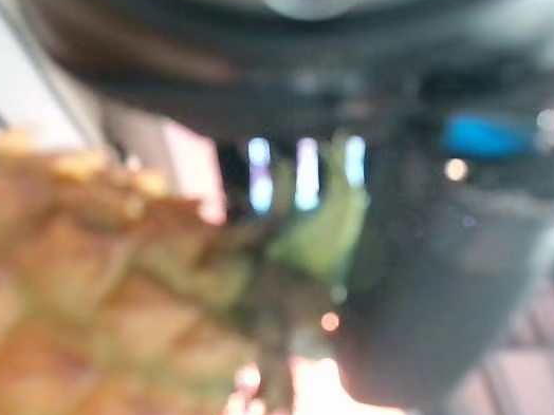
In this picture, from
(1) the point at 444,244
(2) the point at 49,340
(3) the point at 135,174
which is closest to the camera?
(1) the point at 444,244

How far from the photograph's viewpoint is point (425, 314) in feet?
0.177

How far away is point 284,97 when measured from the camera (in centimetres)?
5.8

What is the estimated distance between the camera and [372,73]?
0.052 meters

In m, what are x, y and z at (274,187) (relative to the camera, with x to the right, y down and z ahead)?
(-0.001, -0.006, 0.098)

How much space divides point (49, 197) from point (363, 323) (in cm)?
8.0

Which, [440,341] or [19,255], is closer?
[440,341]

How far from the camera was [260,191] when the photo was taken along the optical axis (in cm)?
10.0

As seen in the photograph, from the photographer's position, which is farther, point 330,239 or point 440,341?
point 330,239

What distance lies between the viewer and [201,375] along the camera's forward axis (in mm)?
80

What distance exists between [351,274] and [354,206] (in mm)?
28

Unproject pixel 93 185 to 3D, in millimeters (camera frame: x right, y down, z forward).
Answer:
(-48, -5, 92)

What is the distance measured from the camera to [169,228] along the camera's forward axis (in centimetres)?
8.7

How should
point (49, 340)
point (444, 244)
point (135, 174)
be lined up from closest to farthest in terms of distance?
point (444, 244) < point (49, 340) < point (135, 174)

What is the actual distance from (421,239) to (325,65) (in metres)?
0.031

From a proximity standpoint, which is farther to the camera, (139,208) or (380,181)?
(139,208)

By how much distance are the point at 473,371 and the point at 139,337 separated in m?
0.073

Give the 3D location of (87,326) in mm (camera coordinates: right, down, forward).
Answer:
(-42, 27, 74)

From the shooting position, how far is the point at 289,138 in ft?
0.229

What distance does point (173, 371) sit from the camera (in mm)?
79

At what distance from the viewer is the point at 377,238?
0.058 m

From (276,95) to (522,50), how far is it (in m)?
0.038

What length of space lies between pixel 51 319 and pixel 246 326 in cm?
4.3
